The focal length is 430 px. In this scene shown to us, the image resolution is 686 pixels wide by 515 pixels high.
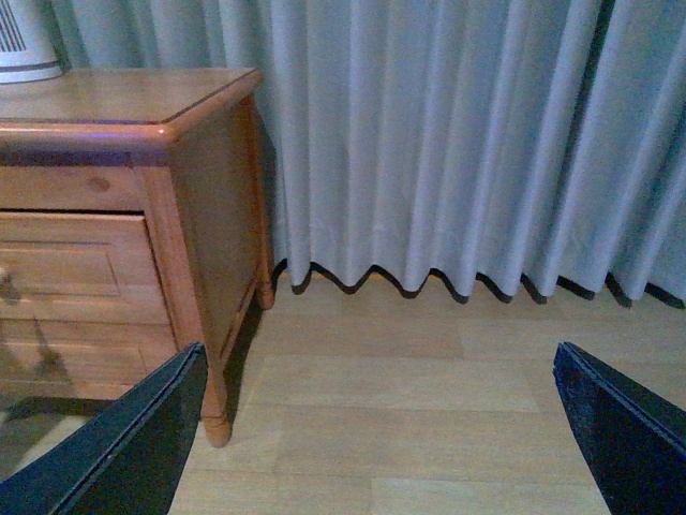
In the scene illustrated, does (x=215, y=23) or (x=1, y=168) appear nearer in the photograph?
(x=1, y=168)

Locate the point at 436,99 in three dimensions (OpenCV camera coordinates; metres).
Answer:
(0.173, -0.303, 0.789)

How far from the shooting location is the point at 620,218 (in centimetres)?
88.2

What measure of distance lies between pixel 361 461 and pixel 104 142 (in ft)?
1.841

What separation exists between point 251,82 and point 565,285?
878 mm

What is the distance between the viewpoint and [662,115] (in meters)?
0.760

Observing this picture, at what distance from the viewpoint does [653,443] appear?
0.073 metres

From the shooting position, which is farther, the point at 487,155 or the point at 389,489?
the point at 487,155

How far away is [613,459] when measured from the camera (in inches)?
3.25

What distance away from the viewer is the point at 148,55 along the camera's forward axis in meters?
0.786

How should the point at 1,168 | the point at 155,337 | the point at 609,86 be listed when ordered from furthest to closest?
the point at 609,86, the point at 155,337, the point at 1,168

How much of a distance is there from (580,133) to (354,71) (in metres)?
0.441

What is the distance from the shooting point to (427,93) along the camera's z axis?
2.588 ft

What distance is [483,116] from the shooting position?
0.815 metres

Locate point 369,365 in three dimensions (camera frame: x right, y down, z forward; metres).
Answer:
(0.051, 0.203, 0.844)

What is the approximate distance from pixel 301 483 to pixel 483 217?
62.0 centimetres

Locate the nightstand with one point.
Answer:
[128,108]

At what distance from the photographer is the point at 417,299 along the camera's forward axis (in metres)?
1.018
